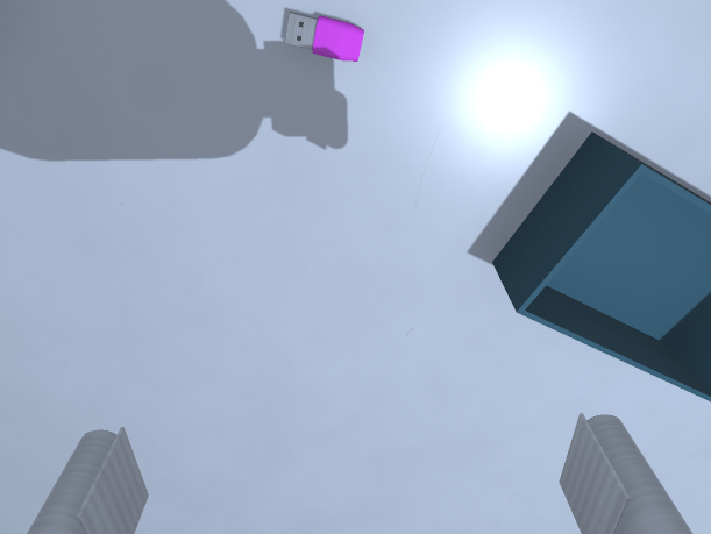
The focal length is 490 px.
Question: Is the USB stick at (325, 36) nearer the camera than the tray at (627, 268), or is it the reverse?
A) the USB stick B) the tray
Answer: A) the USB stick

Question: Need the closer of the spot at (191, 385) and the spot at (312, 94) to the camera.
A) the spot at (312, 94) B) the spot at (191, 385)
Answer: A) the spot at (312, 94)

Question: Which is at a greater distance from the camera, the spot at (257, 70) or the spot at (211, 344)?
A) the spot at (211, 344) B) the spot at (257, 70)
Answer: A) the spot at (211, 344)

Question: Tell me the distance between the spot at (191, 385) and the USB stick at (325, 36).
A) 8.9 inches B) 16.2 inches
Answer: A) 8.9 inches

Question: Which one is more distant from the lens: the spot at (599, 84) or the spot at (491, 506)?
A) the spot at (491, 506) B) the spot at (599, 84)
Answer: A) the spot at (491, 506)

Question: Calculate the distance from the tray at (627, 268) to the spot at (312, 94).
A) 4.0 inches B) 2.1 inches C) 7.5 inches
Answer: C) 7.5 inches

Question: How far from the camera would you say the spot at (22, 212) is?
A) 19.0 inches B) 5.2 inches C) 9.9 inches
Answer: C) 9.9 inches

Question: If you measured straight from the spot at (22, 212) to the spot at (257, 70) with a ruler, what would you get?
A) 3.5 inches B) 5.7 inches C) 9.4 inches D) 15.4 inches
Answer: B) 5.7 inches

